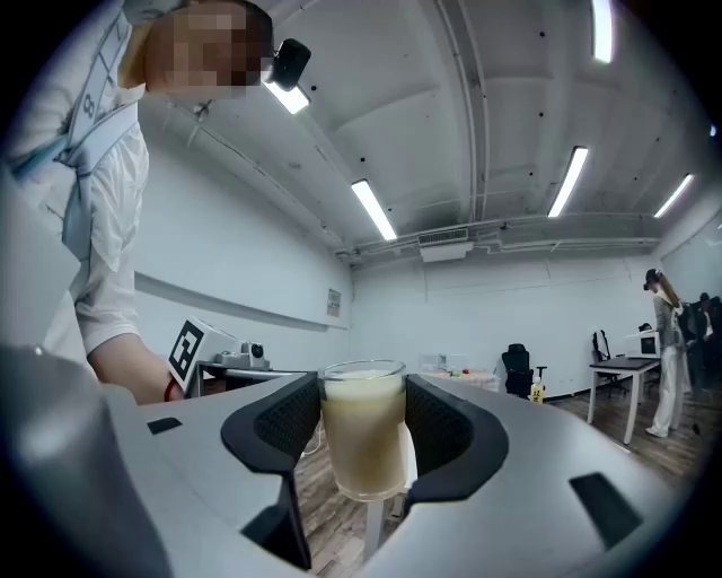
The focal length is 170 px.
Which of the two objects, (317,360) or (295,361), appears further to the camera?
(317,360)

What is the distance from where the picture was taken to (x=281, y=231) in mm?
2502

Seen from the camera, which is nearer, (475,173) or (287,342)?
(475,173)

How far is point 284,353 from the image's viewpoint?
2466mm

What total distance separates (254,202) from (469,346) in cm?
428.7

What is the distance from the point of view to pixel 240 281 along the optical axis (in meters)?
1.915

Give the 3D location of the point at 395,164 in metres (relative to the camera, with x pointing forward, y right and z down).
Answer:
(2.005, 0.464, -1.743)

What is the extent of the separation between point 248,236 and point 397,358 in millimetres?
3363

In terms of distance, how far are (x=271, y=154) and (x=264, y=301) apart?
6.631 feet

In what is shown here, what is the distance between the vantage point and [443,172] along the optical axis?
2.021 metres

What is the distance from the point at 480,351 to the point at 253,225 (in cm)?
423.4

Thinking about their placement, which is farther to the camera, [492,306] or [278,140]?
[492,306]

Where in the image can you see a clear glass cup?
[363,428]

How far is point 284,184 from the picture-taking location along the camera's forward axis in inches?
79.52

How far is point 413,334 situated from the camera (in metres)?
3.314

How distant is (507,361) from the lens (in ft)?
7.344

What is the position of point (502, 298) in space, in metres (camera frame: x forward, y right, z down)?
(2.692, 2.671, 0.143)

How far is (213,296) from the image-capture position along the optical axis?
5.271 feet
